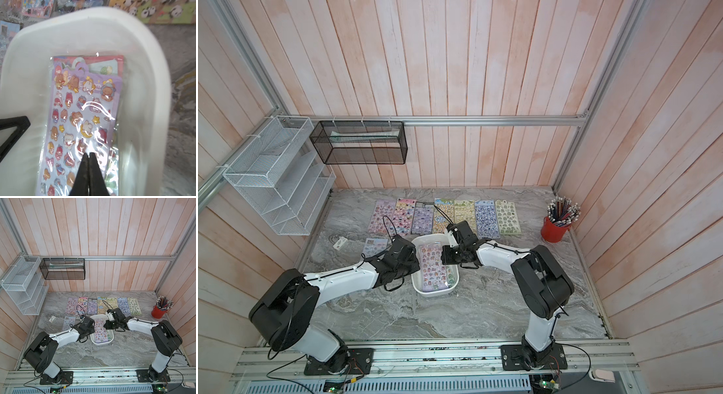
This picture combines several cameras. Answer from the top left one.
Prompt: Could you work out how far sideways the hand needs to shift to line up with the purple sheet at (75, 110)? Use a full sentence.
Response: Measured sideways from the fingers, the position of the purple sheet at (75, 110) is 19 mm to the left.

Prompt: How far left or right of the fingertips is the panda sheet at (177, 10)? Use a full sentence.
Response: In the left-right direction, the panda sheet at (177, 10) is displaced from the claw by 78 mm to the right.

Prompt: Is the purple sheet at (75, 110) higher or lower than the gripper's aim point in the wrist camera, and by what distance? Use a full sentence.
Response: To bring the jaws onto the purple sheet at (75, 110) vertically in the wrist view, the gripper should travel 13 mm up.

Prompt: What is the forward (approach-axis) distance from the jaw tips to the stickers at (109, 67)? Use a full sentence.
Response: Along the gripper's pointing direction, the stickers at (109, 67) lie ahead of the fingertips by 52 mm.

